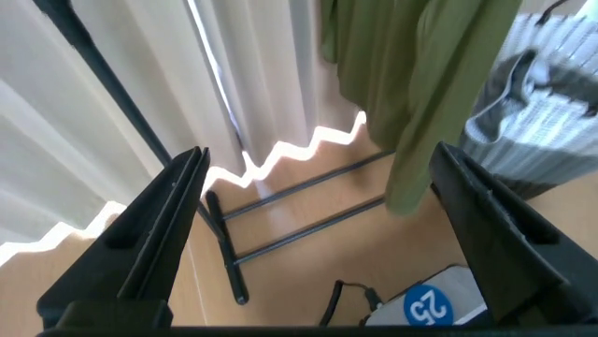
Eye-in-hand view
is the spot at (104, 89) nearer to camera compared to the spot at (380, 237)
Yes.

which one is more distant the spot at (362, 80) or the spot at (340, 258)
My answer is the spot at (340, 258).

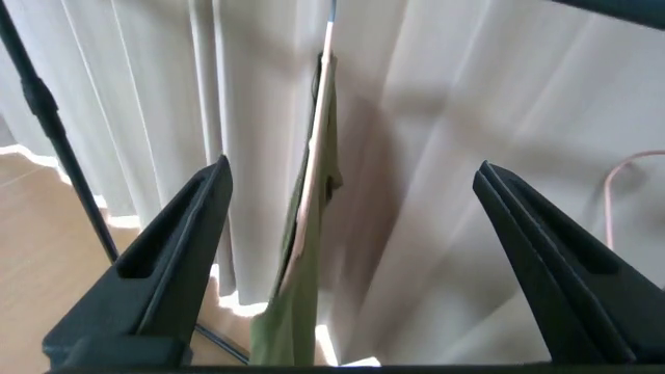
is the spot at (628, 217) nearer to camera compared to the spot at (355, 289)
Yes.

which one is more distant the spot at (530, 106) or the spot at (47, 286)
My answer is the spot at (47, 286).

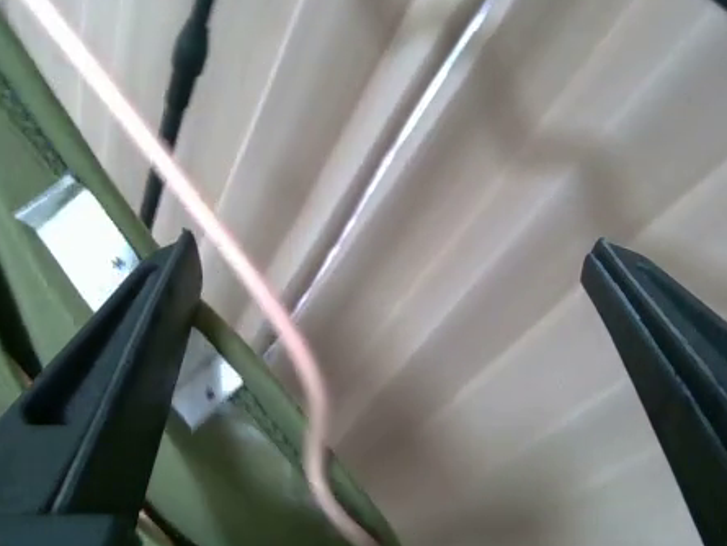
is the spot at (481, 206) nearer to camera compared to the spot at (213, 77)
Yes.

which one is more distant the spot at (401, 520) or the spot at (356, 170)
My answer is the spot at (401, 520).

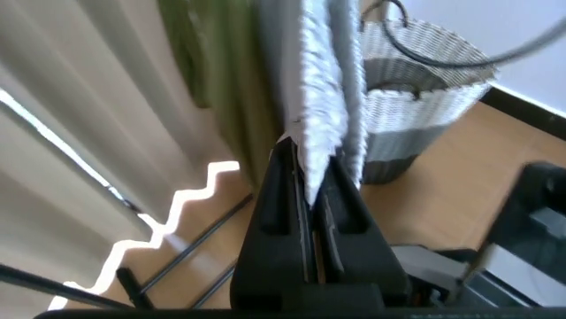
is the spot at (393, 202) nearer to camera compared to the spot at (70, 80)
No.

